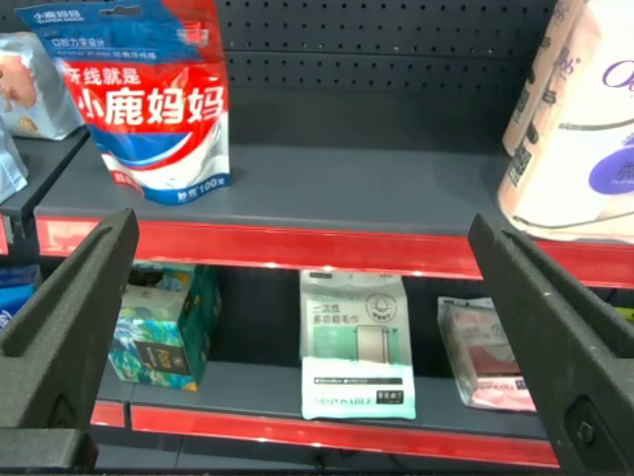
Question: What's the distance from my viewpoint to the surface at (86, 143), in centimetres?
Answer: About 47.2 cm.

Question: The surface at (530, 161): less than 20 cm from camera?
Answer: No.

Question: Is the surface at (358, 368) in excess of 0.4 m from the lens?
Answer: Yes.

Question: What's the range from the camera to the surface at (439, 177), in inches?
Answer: About 18.7 in.

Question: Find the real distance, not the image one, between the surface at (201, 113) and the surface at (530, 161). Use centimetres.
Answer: About 28.3 cm.

